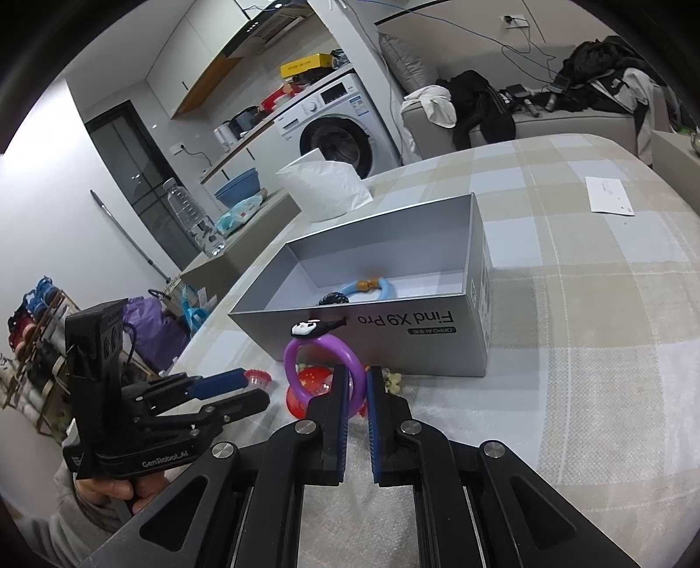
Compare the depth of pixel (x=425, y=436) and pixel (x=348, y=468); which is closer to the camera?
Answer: Pixel (x=425, y=436) is closest.
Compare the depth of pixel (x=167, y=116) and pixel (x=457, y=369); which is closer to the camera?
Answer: Pixel (x=457, y=369) is closest.
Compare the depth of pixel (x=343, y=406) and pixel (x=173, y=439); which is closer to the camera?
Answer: Pixel (x=343, y=406) is closest.
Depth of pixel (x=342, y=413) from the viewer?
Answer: That's 0.09 m.
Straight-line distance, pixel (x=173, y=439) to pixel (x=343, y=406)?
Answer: Just about 0.12 m.
